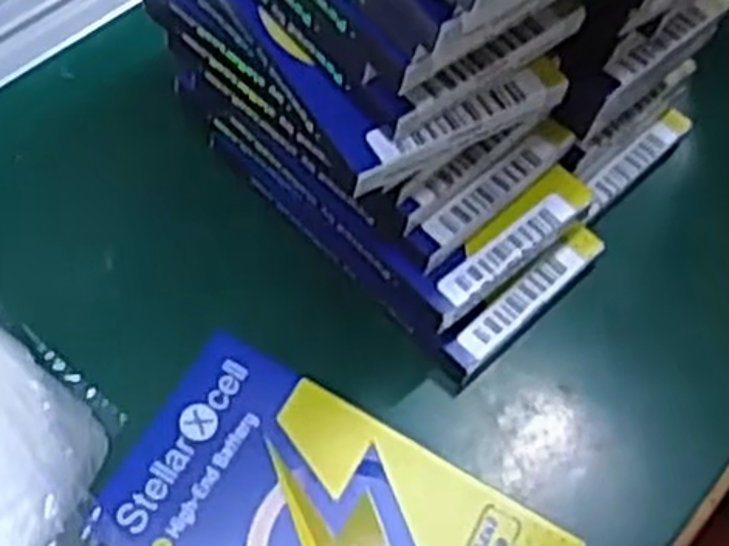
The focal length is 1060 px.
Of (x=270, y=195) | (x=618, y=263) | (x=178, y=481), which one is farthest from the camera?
(x=618, y=263)

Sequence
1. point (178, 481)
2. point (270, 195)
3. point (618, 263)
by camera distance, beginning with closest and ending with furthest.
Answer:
point (178, 481), point (270, 195), point (618, 263)

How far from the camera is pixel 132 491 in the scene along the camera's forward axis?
327 mm

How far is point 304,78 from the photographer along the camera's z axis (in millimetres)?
314

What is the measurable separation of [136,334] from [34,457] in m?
0.084

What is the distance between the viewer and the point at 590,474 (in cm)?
65.0

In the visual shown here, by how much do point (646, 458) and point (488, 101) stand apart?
1.223 ft

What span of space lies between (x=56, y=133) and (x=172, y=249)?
0.066 metres

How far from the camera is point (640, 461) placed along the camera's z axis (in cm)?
63.4

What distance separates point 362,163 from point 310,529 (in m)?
0.112

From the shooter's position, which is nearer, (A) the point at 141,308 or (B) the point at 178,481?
(B) the point at 178,481

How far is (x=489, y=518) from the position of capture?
33.9 cm

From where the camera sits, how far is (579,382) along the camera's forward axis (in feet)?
2.142

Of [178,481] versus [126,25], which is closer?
[178,481]

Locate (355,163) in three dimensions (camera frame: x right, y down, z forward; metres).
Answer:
(-0.003, -0.032, 0.301)

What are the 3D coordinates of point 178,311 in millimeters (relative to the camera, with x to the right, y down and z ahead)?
(-71, 14, 404)

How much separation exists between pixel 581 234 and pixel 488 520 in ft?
0.377

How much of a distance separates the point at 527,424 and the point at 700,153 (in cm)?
20.3

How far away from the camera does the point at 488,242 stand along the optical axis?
0.361 meters

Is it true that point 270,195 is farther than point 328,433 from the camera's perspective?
Yes

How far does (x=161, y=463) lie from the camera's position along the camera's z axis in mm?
333

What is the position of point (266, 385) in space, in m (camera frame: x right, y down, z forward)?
(-0.032, 0.035, 0.350)

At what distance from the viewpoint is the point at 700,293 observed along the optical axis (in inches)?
23.56
